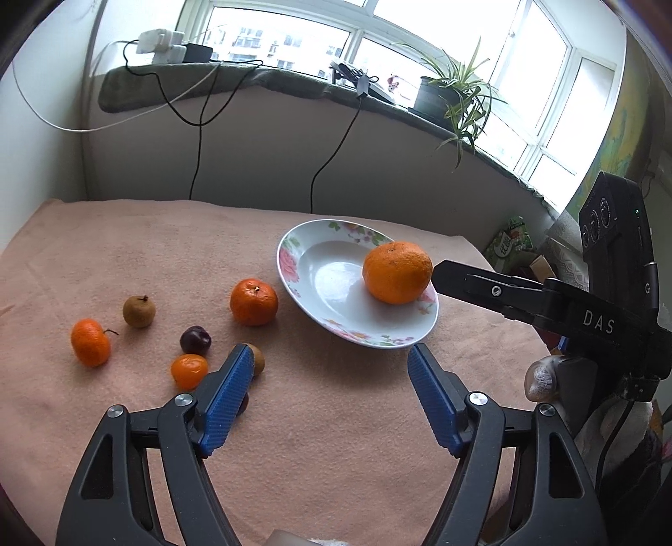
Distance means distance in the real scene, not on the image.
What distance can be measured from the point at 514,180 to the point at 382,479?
843 mm

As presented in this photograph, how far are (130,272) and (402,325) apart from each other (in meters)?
0.281

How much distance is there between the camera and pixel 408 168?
51.7cm

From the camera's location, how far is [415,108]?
0.523 metres

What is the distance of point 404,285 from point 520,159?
2.158 m

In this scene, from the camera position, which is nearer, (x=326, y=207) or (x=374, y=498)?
(x=374, y=498)

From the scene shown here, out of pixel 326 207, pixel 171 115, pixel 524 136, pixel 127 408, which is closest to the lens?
pixel 127 408

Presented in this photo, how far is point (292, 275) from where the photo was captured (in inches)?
9.46

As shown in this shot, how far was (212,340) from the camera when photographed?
0.192 meters

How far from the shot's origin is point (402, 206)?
23.23 inches

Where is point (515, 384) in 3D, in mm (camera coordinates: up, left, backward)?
(-134, -235, -249)

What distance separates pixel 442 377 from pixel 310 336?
0.512 feet

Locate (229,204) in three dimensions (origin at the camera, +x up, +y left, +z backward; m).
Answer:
(0.146, 0.198, -0.463)

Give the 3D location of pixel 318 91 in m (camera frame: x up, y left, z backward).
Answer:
(0.325, 0.022, -0.362)

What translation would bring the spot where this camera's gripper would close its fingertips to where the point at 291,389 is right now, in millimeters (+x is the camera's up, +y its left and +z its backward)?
(-49, 30, -52)

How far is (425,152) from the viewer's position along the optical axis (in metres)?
0.497

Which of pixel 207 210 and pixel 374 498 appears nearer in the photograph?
pixel 374 498

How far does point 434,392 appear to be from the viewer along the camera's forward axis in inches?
3.14

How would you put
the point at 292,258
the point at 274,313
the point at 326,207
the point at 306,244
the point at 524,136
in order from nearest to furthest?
the point at 274,313
the point at 292,258
the point at 306,244
the point at 326,207
the point at 524,136

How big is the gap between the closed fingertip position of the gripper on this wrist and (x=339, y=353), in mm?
97

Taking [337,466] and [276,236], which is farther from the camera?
[276,236]

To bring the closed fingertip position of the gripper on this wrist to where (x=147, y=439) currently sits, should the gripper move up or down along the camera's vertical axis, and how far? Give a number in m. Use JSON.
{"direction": "down", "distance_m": 0.016}

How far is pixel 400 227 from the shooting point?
1.448 ft

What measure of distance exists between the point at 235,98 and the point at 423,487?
549 mm

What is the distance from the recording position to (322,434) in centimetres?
16.2

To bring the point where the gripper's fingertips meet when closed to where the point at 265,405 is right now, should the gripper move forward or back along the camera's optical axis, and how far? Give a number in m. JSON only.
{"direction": "forward", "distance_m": 0.037}

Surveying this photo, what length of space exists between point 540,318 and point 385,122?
0.477 m
